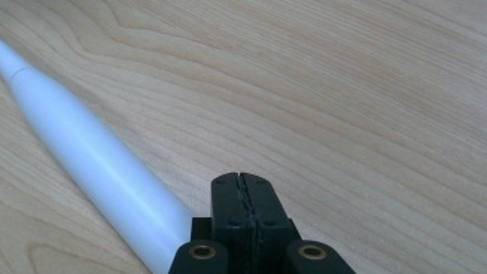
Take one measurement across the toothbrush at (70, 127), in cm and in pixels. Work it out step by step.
Real size ~ 2.5 cm
Endpoints: (48, 147), (90, 111)
Apparent size = sqrt((90 - 48)**2 + (147 - 111)**2) = 55 px
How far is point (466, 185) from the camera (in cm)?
13.4
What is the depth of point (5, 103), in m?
0.163
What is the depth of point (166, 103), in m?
0.159
